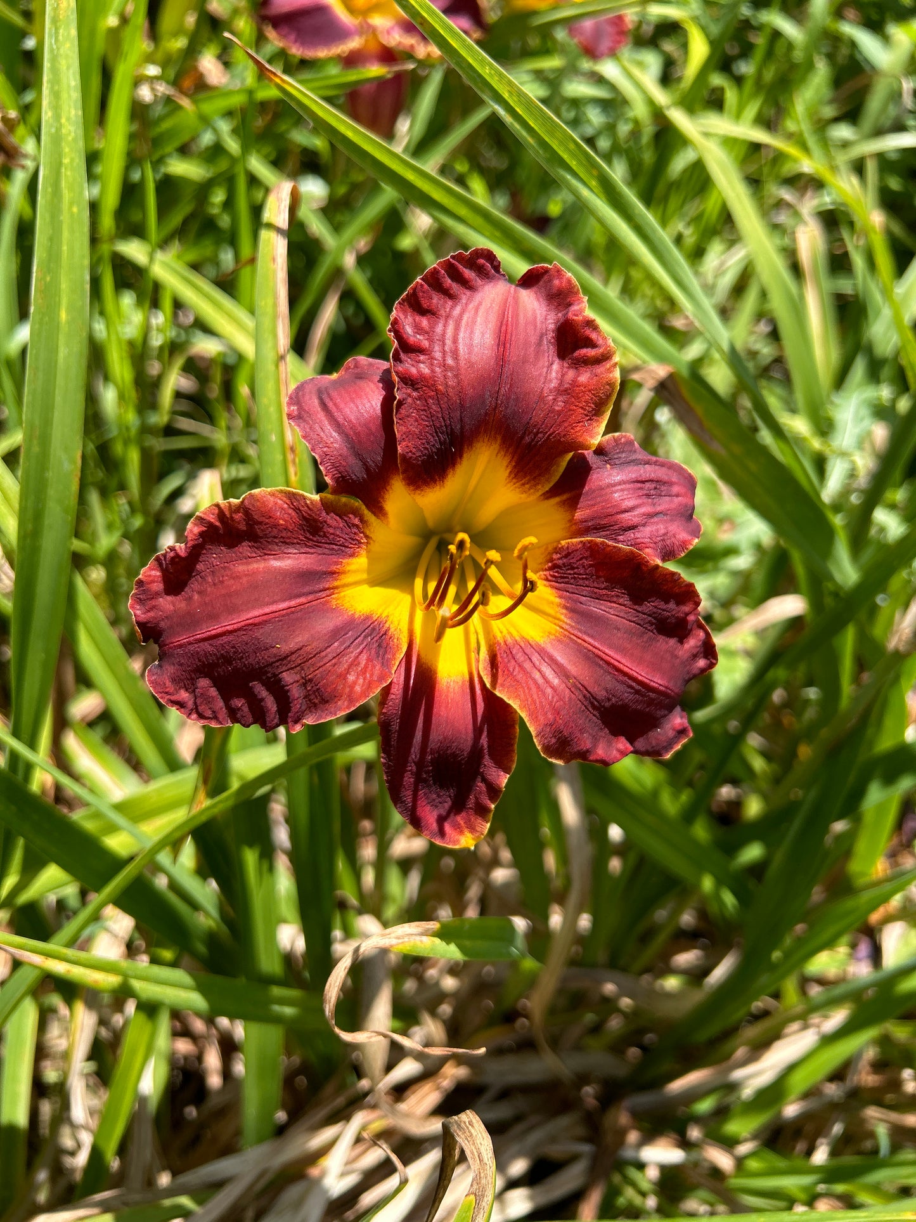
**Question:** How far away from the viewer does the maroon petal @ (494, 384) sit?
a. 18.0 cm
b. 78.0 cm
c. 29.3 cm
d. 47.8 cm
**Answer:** c.

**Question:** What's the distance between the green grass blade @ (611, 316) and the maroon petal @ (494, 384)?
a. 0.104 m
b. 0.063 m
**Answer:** b.

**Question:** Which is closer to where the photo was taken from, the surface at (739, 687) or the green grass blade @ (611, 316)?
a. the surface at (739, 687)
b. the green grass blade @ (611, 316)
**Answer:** b.

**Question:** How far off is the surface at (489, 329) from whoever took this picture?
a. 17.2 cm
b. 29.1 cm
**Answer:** b.

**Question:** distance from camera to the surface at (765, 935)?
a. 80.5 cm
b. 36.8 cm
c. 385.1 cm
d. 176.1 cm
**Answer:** b.

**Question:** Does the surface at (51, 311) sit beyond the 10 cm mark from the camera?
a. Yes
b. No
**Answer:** a.

